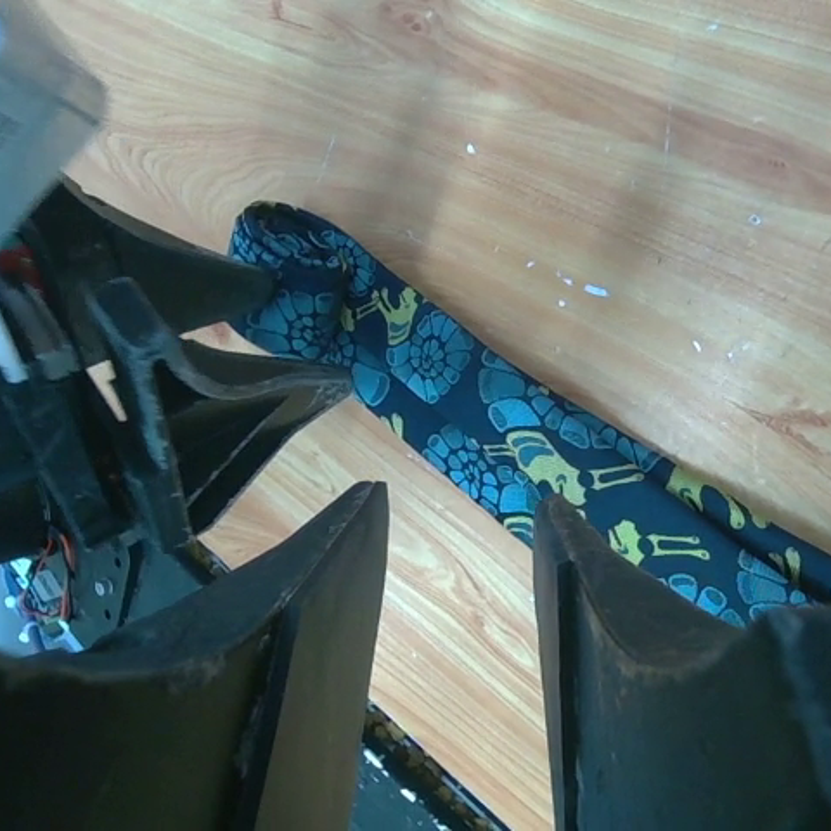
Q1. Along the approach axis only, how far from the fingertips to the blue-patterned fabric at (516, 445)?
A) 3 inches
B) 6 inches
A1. A

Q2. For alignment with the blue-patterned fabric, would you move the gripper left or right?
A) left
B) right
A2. B

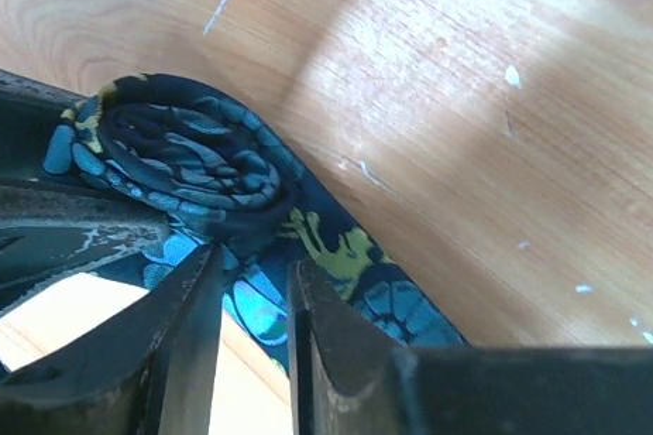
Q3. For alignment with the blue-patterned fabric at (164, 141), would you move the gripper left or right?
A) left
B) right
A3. A

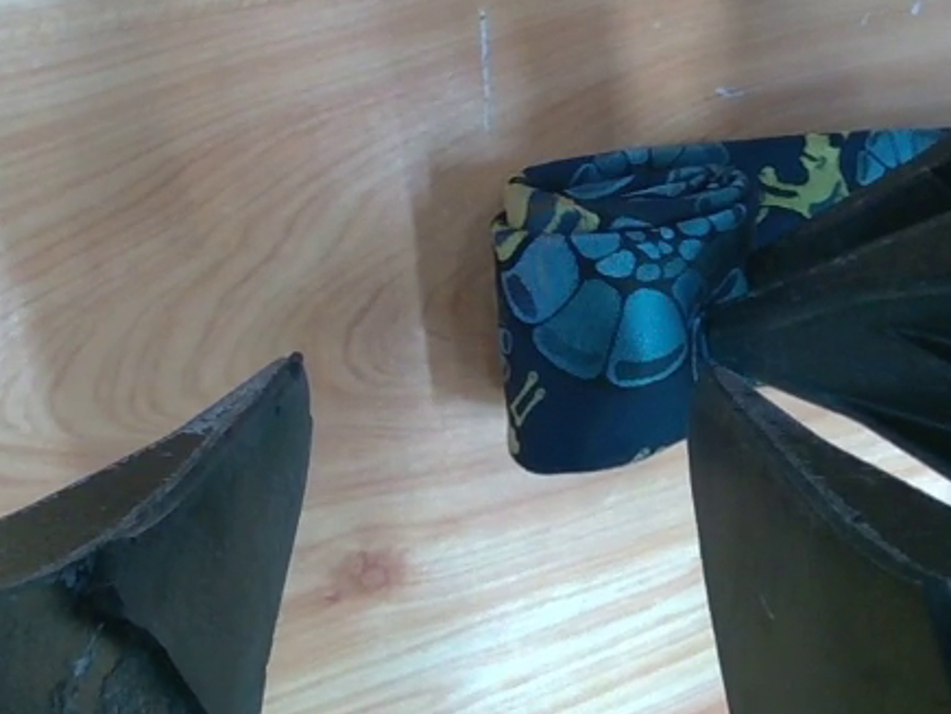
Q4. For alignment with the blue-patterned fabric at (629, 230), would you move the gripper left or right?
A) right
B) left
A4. A

